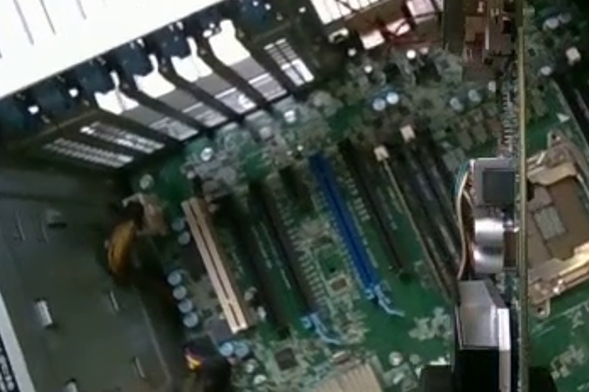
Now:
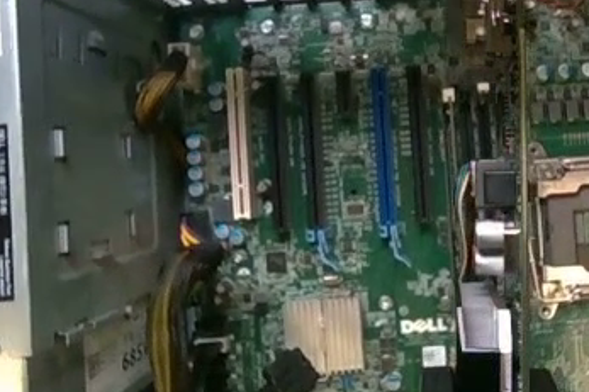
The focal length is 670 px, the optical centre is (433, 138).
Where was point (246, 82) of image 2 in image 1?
[203, 208]
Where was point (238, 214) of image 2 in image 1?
[235, 328]
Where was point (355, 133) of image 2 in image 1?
[315, 217]
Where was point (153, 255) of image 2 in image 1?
[168, 390]
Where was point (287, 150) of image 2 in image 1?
[261, 254]
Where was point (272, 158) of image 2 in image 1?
[250, 267]
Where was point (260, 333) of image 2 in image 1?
out of view
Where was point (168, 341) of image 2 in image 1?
out of view
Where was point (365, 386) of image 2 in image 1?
out of view
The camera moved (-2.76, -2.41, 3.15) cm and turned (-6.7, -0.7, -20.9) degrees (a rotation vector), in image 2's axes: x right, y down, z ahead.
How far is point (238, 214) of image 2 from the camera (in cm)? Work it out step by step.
In image 1: (235, 328)
Lens distortion: small
With the camera's turn undone = (235, 328) rotated by (6.7, 0.7, 20.9) degrees = (208, 168)
Parallax in y = 168 - 214 = -46 px
Pixels from centre = 168 - 138 = 30 px
Depth = (focal length * move down - pixels from centre * move ahead) / parallax = (670 * (-2.41) - 30 * 3.15) / (-46) = (-1614.7 - 94.5) / (-46) = -1709.2 / (-46) = 37.2 cm
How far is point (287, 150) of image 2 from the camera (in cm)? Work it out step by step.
In image 1: (261, 254)
Lens distortion: small
With the camera's turn undone = (261, 254) rotated by (6.7, 0.7, 20.9) degrees = (255, 110)
Parallax in y = 110 - 150 = -40 px
Pixels from centre = 110 - 138 = -28 px
Depth = (focal length * move down - pixels from centre * move ahead) / parallax = (670 * (-2.41) - (-28) * 3.15) / (-40) = (-1614.7 - (-88.2)) / (-40) = -1526.5 / (-40) = 38.2 cm
